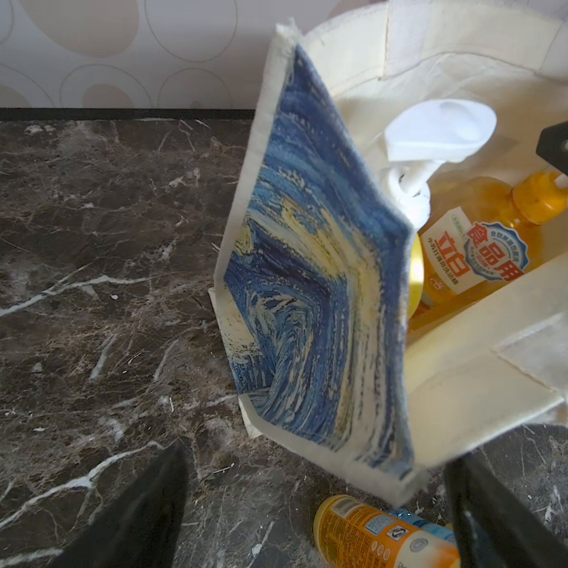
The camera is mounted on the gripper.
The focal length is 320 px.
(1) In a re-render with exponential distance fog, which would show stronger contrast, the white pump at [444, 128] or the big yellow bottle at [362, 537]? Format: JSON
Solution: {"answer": "the white pump"}
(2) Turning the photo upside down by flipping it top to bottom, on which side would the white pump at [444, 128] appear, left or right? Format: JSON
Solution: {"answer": "right"}
